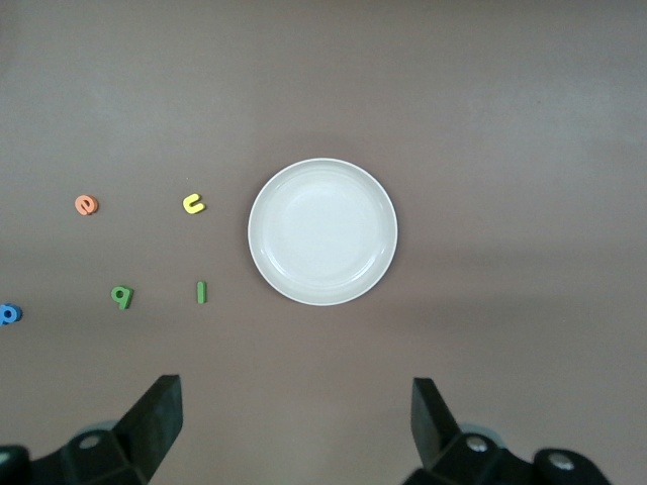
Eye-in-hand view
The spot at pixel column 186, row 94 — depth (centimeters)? 50.7
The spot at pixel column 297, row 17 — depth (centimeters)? 49.2
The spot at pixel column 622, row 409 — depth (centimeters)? 60.2
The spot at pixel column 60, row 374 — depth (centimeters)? 58.1
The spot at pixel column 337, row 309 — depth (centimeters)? 56.6
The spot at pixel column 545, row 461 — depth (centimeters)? 9.6
